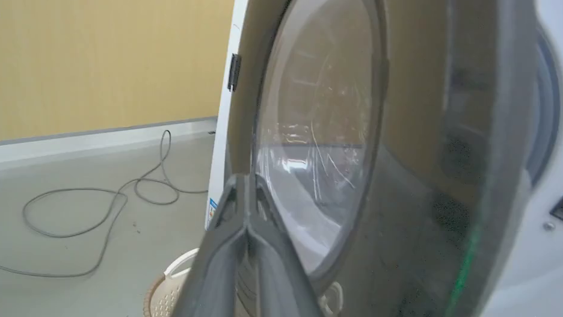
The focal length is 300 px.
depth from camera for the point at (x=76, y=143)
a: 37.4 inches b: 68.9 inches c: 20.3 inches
a
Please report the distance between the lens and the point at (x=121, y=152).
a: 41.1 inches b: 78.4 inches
a
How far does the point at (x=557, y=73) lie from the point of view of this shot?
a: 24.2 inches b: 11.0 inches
b
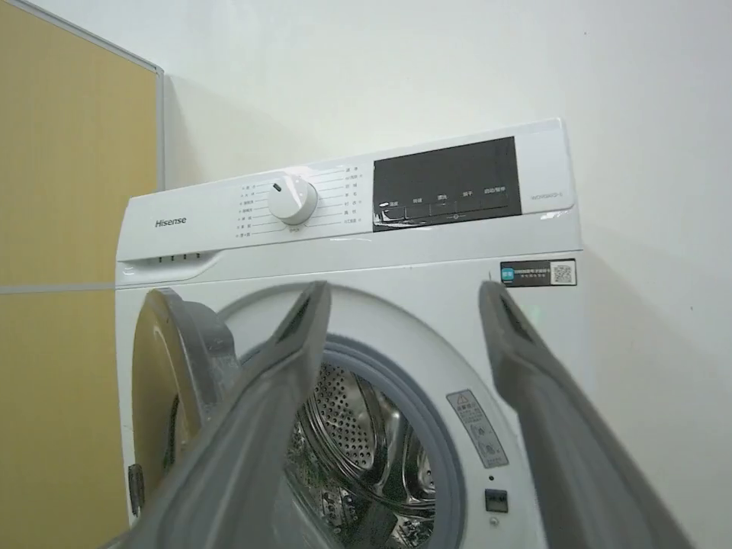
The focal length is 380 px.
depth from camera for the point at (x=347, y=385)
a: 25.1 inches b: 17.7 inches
b
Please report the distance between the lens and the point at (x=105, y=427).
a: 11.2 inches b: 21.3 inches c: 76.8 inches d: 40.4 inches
d
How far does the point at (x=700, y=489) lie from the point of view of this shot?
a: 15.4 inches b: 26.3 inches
b
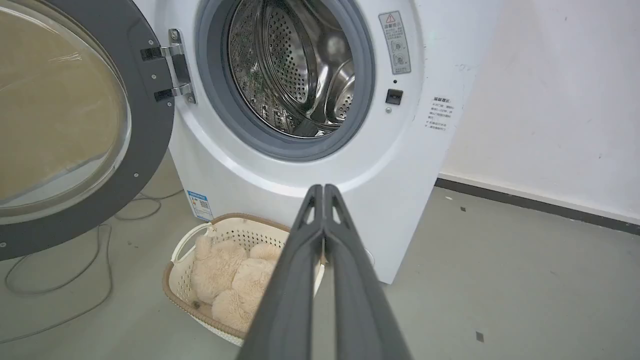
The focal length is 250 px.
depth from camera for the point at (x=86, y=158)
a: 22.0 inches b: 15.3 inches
b
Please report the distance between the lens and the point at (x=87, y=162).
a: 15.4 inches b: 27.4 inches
a
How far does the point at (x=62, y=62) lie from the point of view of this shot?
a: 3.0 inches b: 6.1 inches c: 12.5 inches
c
